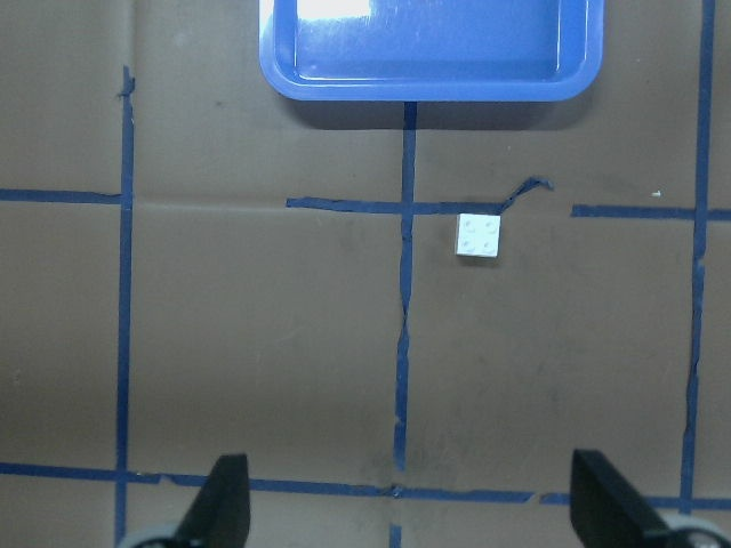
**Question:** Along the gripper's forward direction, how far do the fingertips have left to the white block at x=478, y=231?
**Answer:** 26.7 centimeters

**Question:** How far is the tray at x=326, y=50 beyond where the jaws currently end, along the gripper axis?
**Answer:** 30.1 centimeters

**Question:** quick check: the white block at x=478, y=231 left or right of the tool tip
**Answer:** Right

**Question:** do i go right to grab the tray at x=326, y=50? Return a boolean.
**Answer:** False

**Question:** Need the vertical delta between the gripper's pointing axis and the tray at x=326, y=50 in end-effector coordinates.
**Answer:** Up 21.4 centimeters

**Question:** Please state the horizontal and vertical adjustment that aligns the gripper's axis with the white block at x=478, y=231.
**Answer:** Right 7.2 centimeters and up 6.6 centimeters

